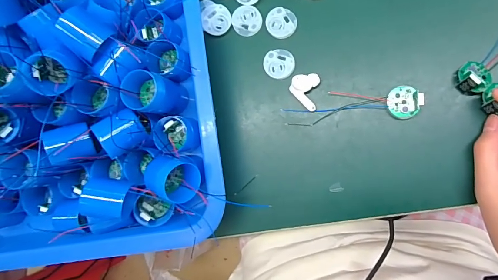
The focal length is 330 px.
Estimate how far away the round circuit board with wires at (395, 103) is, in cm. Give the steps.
Edges: (281, 110), (425, 100)
Actual span ≈ 11.5 cm
Span in the image = √((425 − 281)² + (110 − 100)²) = 144 px
Depth = focal length × actual span / span in the image = 330 × 11.5 / 144 = 26.4 cm
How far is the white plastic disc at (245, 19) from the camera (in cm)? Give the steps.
Edges: (247, 5), (247, 36)
Actual span ≈ 2.7 cm
Span in the image = 36 − 5 = 31 px
Depth = focal length × actual span / span in the image = 330 × 2.7 / 31 = 28.7 cm
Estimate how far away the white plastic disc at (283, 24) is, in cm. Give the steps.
Edges: (265, 22), (297, 22)
Actual span ≈ 2.8 cm
Span in the image = 297 − 265 = 32 px
Depth = focal length × actual span / span in the image = 330 × 2.8 / 32 = 28.9 cm
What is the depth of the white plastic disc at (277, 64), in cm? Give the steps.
Edges: (262, 63), (295, 63)
Actual span ≈ 2.8 cm
Span in the image = 295 − 262 = 33 px
Depth = focal length × actual span / span in the image = 330 × 2.8 / 33 = 28.0 cm
